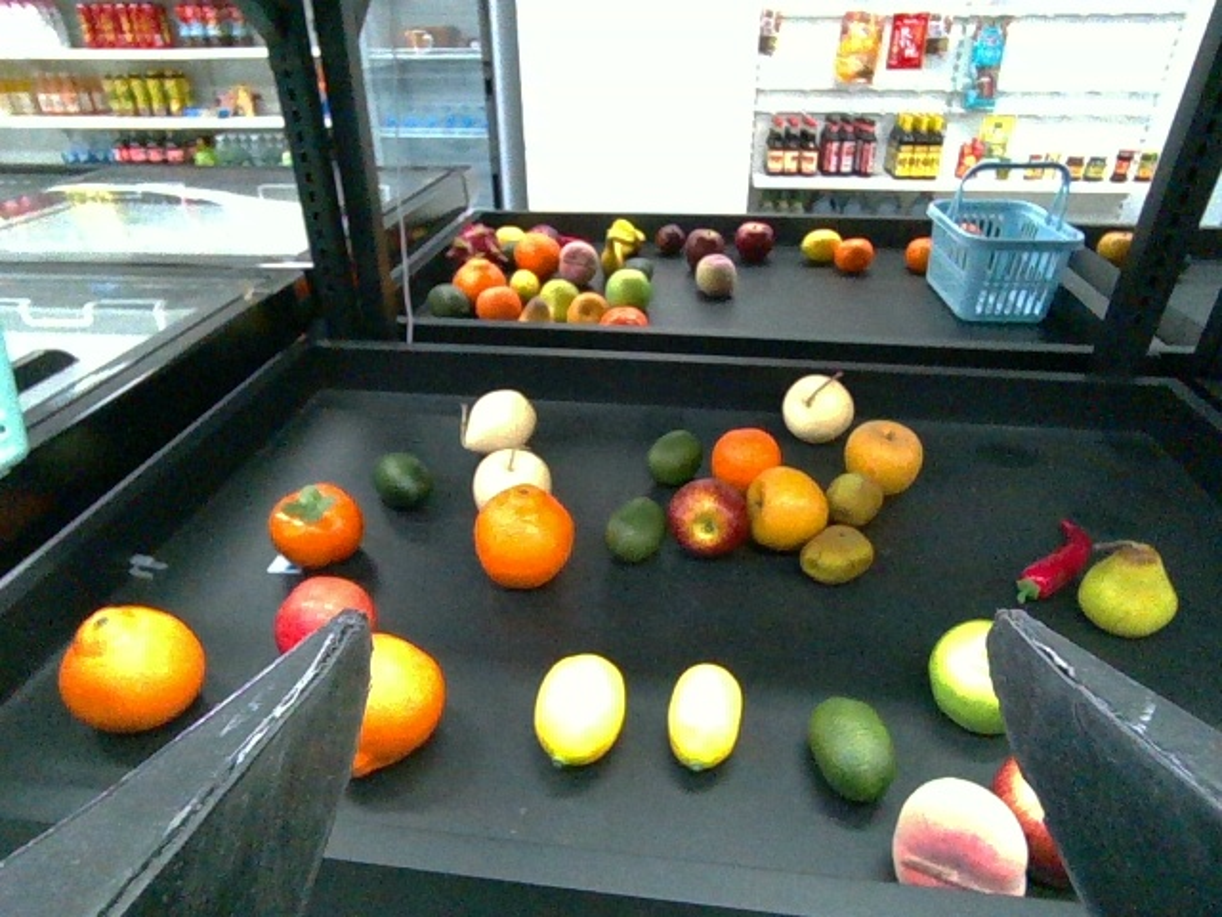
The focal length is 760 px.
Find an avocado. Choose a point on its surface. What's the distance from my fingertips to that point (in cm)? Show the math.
Where the fingertips would meet: pixel (671, 638), depth ≈ 10.0 cm
Avocado: pixel (850, 747), depth ≈ 52.3 cm
Ahead = object depth - fingertip depth = 52.3 - 10.0 = 42.3 cm
Right of the fingertips ≈ 15.7 cm
Down from the fingertips ≈ 17.1 cm
Distance = √(ahead² + right² + down²) = √(42.3² + 15.7² + 17.1²) = 48.3 cm
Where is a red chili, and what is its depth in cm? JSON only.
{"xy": [1054, 562], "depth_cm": 72.2}
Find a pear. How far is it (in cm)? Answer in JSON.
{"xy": [1127, 591], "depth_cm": 64.6}
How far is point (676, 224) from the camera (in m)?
1.917
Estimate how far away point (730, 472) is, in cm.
84.0
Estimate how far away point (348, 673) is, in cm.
9.4
